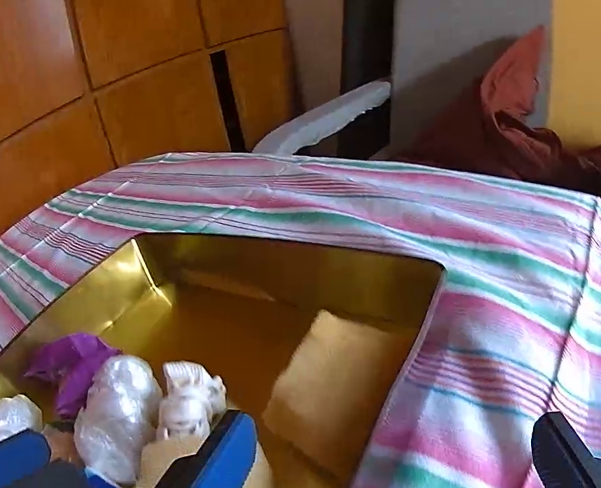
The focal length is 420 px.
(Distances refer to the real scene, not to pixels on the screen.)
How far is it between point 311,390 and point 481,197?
0.868 feet

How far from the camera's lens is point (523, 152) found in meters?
0.55

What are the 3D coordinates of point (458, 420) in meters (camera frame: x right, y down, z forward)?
(0.074, 0.084, 0.179)

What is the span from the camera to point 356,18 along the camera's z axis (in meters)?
1.01

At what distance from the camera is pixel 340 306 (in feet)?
0.87

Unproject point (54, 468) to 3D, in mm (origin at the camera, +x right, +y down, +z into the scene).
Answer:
(-81, 64, 101)

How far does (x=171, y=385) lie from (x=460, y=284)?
0.18 m

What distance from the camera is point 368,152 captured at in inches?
42.21

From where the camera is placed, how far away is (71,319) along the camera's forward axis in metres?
0.30

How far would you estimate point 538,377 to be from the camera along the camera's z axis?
0.18m

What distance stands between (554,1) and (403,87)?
0.41 m

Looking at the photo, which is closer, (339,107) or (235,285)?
(235,285)

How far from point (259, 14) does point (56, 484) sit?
54.39 inches

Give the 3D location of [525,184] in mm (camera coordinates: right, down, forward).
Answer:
(217, -64, 372)

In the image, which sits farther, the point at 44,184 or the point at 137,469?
the point at 44,184

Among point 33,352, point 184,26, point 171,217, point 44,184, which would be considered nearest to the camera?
point 33,352

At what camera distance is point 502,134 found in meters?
0.57

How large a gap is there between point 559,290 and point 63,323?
14.49 inches

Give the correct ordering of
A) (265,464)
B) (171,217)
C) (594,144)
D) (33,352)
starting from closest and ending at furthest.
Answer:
(265,464)
(33,352)
(171,217)
(594,144)

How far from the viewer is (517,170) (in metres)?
0.56

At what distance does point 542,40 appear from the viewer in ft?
2.21

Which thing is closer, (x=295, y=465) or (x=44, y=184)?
(x=295, y=465)

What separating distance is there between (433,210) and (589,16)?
67.8 centimetres
